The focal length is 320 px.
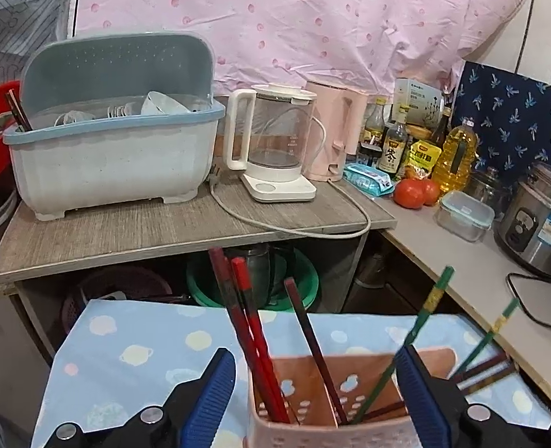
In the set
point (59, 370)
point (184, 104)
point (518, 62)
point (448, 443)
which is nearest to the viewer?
point (448, 443)

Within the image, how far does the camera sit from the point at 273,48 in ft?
2.447

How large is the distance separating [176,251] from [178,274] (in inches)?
12.51

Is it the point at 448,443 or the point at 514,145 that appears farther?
the point at 514,145

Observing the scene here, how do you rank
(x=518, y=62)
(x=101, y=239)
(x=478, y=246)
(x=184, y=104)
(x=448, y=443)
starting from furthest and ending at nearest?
(x=518, y=62)
(x=478, y=246)
(x=184, y=104)
(x=101, y=239)
(x=448, y=443)

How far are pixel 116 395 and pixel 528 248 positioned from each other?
88.4 cm

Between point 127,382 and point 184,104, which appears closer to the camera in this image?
point 127,382

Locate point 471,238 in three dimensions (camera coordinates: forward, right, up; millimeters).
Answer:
(696, 493, -24)

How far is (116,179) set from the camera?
1.630ft

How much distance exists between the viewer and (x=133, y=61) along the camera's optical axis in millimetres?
554

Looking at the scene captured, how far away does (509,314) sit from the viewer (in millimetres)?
228

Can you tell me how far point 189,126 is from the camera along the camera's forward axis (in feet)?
1.640

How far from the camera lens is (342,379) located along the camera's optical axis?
24.7 centimetres

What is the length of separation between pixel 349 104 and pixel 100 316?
64.8cm

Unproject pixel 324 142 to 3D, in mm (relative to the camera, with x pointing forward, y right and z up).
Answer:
(735, 113, 195)

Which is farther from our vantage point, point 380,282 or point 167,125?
point 380,282

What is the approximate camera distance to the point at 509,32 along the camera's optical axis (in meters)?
0.835

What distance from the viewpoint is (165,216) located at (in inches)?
21.54

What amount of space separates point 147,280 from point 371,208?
0.568 metres

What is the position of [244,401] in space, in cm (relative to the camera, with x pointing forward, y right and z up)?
(32.4, -4.0, -20.1)

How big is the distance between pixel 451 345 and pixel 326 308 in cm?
48.0

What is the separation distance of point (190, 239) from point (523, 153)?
3.543ft

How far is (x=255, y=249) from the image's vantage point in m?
0.716
